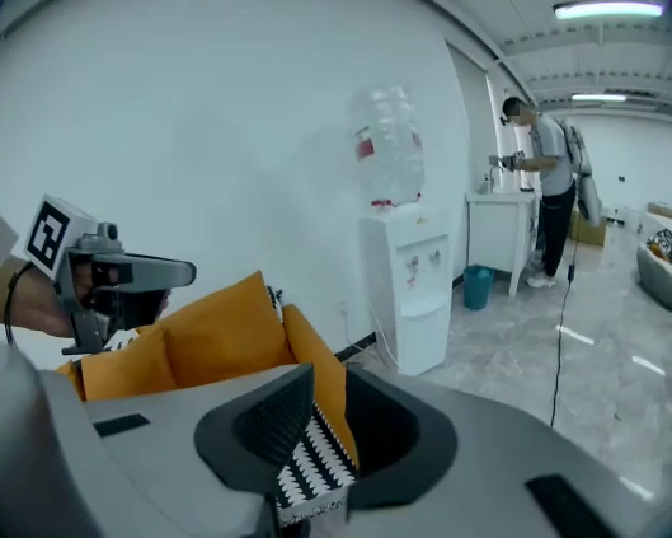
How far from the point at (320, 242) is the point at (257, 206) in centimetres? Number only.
31.5
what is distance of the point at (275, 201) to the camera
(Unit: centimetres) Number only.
73.1
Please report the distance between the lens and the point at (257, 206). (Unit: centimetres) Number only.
70.6
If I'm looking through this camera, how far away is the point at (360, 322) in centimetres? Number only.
107.8
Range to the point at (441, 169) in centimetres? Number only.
113.4
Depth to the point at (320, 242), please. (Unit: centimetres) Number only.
86.4
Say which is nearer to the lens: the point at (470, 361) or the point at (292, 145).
point at (292, 145)
